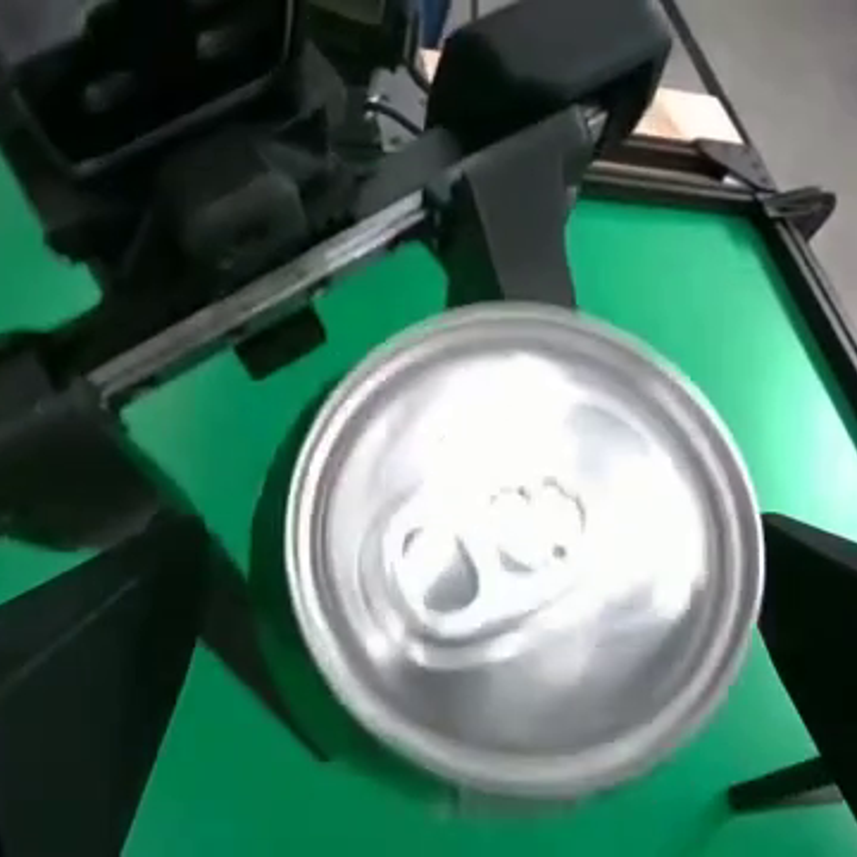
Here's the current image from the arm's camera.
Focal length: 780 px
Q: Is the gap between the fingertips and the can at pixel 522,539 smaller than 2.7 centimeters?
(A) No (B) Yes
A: B
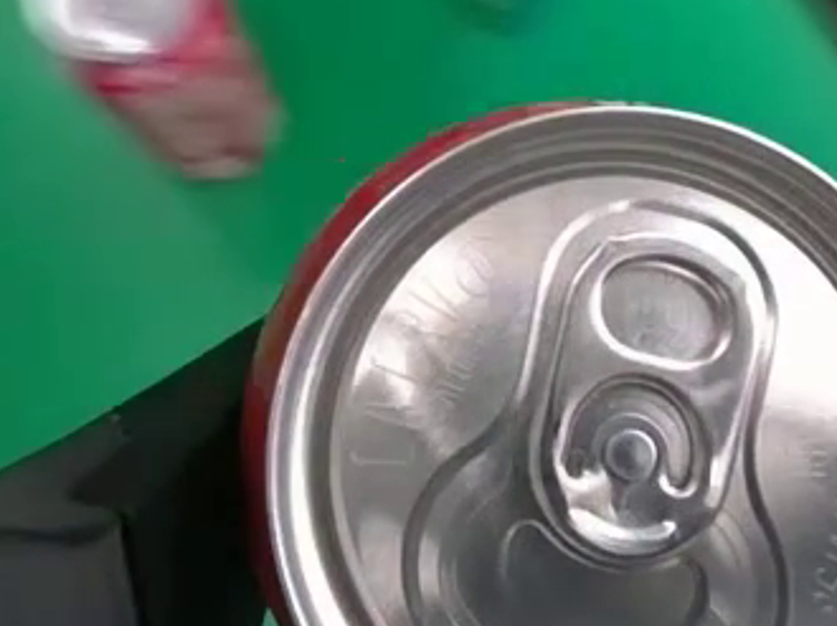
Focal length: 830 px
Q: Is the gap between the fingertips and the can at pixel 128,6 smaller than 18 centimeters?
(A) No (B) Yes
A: A
